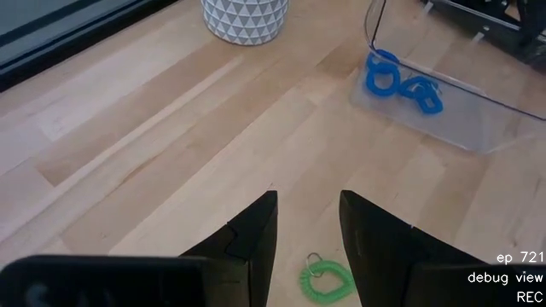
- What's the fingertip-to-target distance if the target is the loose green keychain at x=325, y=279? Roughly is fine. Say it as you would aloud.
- Two hundred eleven millimetres
